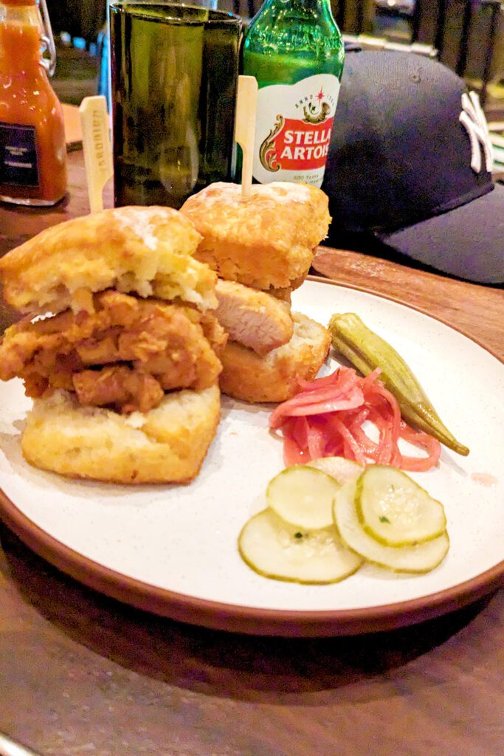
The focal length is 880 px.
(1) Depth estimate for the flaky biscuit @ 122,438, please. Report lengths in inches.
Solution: 13.9 in.
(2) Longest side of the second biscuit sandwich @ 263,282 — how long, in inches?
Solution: About 4.0 in, I think.
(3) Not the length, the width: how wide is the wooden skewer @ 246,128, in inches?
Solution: It's about 0.4 in across.
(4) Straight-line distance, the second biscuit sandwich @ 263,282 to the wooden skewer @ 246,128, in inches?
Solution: About 2.8 in apart.
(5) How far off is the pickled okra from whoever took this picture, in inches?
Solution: Roughly 17.3 in from the viewpoint.
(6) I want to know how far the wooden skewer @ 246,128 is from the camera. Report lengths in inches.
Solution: 16.2 in from the camera.
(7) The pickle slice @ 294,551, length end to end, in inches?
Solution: Best guess, 1.8 in.
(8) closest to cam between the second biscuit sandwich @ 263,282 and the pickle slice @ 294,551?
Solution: It looks like the pickle slice is nearer.
